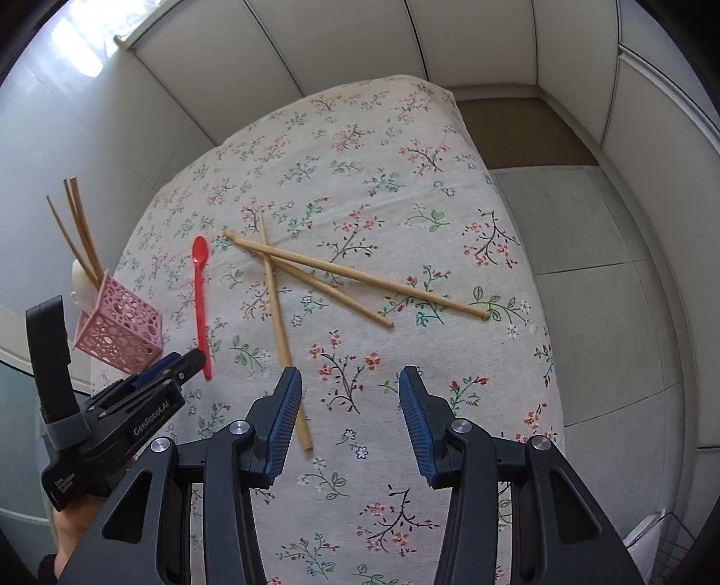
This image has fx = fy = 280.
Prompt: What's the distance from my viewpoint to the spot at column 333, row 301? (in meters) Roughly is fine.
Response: 0.22 meters.

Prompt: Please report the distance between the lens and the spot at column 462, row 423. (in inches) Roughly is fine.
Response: 3 inches.

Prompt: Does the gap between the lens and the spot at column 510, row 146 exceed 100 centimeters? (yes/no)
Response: No.

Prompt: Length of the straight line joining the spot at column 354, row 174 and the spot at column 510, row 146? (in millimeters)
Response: 640 millimeters.

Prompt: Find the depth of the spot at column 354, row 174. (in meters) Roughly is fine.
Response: 0.27 meters.

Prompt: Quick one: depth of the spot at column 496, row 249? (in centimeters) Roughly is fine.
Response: 18 centimeters.

